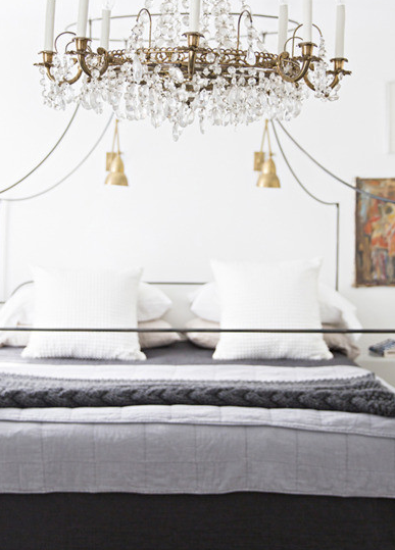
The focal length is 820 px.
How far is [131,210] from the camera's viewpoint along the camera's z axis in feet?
16.2

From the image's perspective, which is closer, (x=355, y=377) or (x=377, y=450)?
(x=377, y=450)

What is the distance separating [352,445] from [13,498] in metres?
1.20

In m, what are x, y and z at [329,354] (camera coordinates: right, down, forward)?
(0.67, 0.40, 4.22)

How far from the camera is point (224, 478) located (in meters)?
2.92

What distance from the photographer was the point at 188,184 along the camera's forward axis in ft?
16.2

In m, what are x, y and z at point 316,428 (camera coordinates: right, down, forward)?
(0.42, 0.54, 2.98)

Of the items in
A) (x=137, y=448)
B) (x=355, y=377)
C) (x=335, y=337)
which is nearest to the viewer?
(x=137, y=448)

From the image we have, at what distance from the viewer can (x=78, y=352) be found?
4172mm

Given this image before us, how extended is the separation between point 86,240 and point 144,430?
2183 mm

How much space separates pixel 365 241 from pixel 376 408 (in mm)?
2077

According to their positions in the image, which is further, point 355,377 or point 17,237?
point 17,237

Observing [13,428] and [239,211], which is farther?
[239,211]

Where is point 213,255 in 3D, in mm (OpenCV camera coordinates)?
(99, -121, 4981)

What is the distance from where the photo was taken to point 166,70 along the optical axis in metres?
2.17

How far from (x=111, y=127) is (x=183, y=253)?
34.9 inches

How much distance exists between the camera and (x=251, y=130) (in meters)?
4.93

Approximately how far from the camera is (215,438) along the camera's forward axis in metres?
2.95

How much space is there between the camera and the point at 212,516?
2.93 m

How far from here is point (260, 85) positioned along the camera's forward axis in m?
2.24

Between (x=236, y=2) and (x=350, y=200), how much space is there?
1497 millimetres

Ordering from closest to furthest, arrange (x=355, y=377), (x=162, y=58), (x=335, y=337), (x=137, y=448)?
(x=162, y=58) < (x=137, y=448) < (x=355, y=377) < (x=335, y=337)

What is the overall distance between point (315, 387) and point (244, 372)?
44 cm
